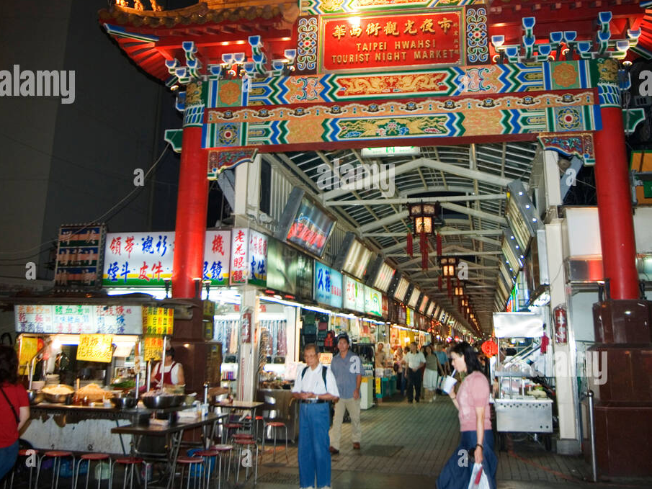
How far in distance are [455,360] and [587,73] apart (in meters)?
6.26

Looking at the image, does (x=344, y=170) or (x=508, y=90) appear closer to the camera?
(x=508, y=90)

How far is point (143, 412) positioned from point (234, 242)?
4.59 meters

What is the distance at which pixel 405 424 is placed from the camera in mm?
14503

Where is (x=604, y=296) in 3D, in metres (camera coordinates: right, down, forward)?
(4.56, 0.85, 9.47)

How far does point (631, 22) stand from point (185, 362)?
9.47 m

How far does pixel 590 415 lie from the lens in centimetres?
841

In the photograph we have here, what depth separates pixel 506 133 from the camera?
972 cm

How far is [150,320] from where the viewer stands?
10.0m

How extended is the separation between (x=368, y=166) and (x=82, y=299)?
26.3ft

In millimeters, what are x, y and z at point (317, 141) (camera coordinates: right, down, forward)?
(-147, -1822, 10317)

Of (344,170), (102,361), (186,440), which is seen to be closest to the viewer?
(186,440)

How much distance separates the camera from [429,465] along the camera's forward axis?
9485 mm

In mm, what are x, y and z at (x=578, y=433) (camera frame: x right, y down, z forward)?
(4471, 3335, 10404)

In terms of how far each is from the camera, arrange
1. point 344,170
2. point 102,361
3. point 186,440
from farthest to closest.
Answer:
point 344,170
point 102,361
point 186,440

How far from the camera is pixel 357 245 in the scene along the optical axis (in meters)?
20.3

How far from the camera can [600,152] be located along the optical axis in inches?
370

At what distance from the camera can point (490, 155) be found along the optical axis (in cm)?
1503

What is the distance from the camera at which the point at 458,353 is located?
20.0 feet

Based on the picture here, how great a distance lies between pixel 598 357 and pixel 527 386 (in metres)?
2.84

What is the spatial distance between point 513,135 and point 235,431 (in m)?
7.40

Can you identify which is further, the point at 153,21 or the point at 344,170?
the point at 344,170

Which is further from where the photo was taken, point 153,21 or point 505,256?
point 505,256
